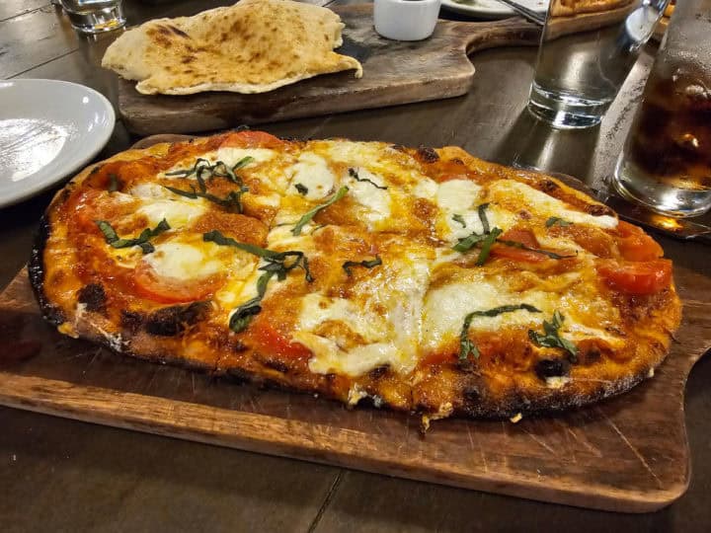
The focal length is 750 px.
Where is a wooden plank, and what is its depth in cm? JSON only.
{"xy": [338, 90], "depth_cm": 59.0}
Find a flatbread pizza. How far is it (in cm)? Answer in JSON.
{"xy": [355, 274], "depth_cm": 36.8}
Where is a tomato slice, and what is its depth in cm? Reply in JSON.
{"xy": [172, 286], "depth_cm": 36.6}
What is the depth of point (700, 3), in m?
0.42
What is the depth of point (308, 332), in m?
0.34
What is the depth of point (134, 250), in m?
0.38
